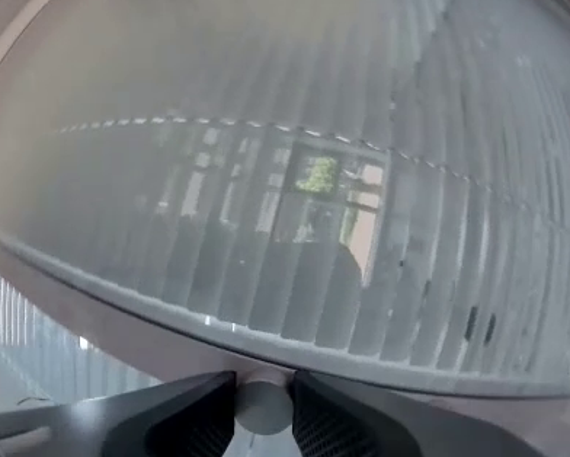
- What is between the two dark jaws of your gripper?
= a grey rounded object
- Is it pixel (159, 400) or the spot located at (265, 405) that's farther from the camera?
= spot located at (265, 405)
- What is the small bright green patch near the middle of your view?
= leafy greenery
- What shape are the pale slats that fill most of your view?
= They are long, narrow strips.
